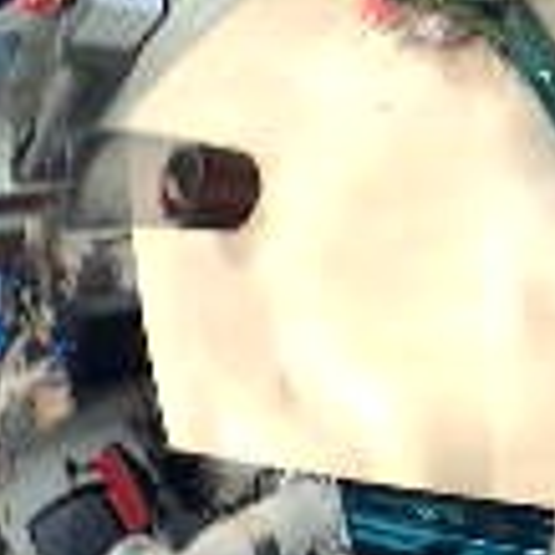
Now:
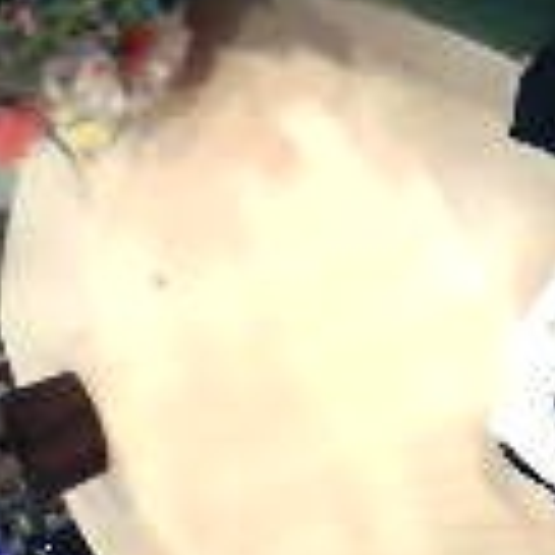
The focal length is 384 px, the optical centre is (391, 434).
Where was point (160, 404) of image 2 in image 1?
[343, 172]
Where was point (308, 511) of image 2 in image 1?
[430, 236]
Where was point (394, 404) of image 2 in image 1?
[502, 184]
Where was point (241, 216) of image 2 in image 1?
[456, 95]
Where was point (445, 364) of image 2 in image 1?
[529, 172]
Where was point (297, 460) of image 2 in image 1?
[438, 206]
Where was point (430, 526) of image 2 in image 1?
[498, 243]
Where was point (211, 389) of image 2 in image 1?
[396, 166]
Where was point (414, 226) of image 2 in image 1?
[533, 123]
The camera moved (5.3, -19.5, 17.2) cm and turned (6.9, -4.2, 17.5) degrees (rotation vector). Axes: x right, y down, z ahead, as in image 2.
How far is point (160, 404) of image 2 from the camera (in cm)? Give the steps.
In image 1: (343, 172)
Lens distortion: too large to triangulate
Depth by eye ~ 23.2 cm
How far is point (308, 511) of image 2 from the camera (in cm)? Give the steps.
In image 1: (430, 236)
Lens distortion: too large to triangulate
Depth by eye ~ 19.3 cm
